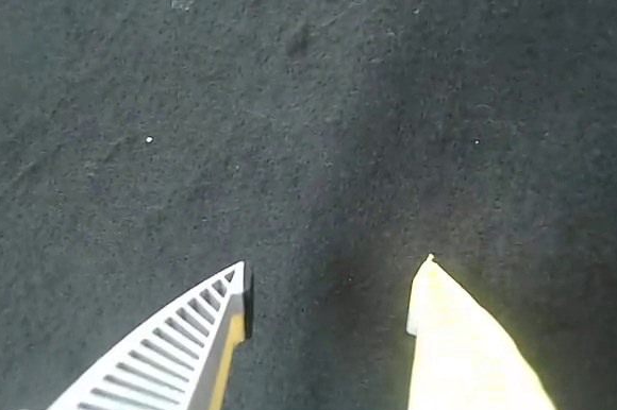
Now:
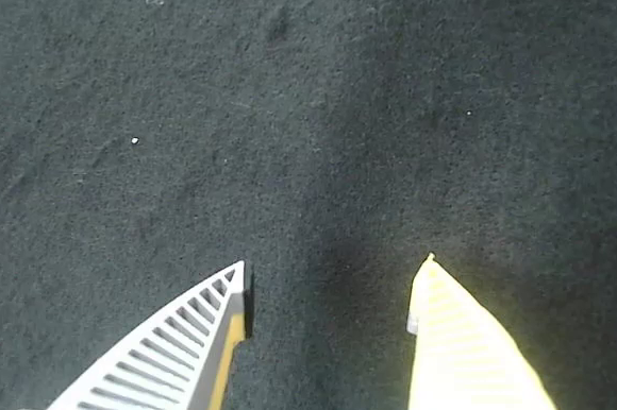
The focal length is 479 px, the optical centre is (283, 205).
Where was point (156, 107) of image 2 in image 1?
[173, 109]
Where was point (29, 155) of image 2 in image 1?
[41, 145]
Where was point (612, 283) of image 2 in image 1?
[601, 315]
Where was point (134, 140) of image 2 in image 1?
[148, 139]
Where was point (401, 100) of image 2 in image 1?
[413, 124]
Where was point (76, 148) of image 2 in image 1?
[89, 141]
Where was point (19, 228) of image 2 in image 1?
[25, 216]
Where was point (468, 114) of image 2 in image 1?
[476, 143]
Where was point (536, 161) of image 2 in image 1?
[538, 194]
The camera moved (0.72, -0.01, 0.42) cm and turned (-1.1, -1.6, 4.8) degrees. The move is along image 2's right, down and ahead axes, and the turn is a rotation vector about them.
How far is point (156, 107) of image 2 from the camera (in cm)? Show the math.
In image 1: (173, 109)
Lens distortion: small
Without the rotation = (173, 109) rotated by (1.1, 1.6, -4.8) degrees = (179, 109)
Parallax in x = 179 - 156 = 23 px
Pixels from centre = 179 - 283 = -104 px
Depth = (focal length * move right - pixels from centre * move ahead) / parallax = (479 * 0.72 - (-104) * 0.42) / 23 = (344.88 - (-43.68)) / 23 = 388.56 / 23 = 16.9 cm
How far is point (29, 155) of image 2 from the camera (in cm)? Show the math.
In image 1: (41, 145)
Lens distortion: small
Without the rotation = (41, 145) rotated by (1.1, 1.6, -4.8) degrees = (53, 156)
Parallax in x = 53 - 29 = 24 px
Pixels from centre = 53 - 283 = -230 px
Depth = (focal length * move right - pixels from centre * move ahead) / parallax = (479 * 0.72 - (-230) * 0.42) / 24 = (344.88 - (-96.6)) / 24 = 441.48 / 24 = 18.4 cm
